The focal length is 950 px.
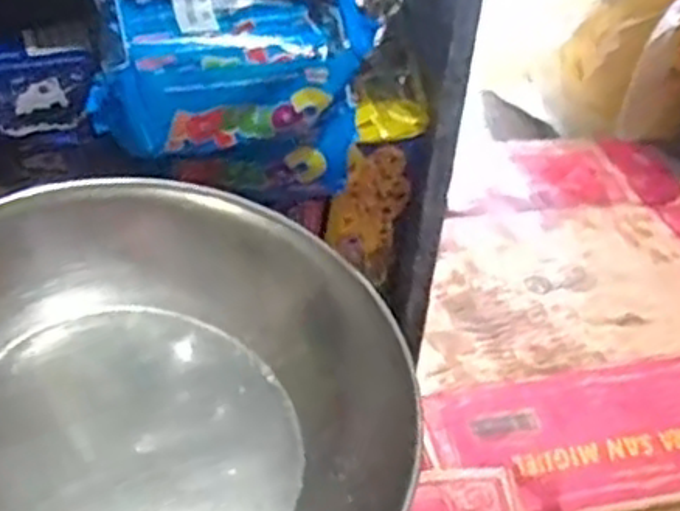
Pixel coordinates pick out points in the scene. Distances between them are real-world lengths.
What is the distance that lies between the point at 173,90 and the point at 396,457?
0.212 metres

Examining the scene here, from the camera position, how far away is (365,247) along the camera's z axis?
66.6 centimetres

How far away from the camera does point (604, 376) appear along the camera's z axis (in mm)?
1075

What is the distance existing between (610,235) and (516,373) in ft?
0.858

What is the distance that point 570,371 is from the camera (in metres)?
1.074

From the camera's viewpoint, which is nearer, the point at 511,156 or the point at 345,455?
the point at 345,455

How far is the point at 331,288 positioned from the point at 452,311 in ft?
2.323

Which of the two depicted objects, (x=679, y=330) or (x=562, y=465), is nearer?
(x=562, y=465)

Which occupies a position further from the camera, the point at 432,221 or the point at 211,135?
the point at 432,221

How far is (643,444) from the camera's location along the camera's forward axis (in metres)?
1.012

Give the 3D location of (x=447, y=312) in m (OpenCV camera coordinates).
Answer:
(0.128, 0.068, 1.145)

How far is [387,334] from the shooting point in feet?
1.496

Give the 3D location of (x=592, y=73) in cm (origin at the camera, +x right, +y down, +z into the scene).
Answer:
(39.5, -28.5, 151.7)

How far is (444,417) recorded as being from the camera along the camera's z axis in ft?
3.405

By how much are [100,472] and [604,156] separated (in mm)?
1100

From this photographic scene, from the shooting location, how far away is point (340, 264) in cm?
47.4

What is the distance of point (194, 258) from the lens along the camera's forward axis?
469mm

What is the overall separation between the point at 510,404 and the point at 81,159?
64.9 cm

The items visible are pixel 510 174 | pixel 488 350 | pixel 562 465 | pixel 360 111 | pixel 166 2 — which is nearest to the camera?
pixel 166 2

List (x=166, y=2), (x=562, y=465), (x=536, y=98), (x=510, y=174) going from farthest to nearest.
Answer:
(x=536, y=98) → (x=510, y=174) → (x=562, y=465) → (x=166, y=2)

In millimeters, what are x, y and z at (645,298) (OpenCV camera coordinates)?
(359, 51, 1151)

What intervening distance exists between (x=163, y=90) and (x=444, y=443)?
2.093ft

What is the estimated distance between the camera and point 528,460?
98.9 centimetres
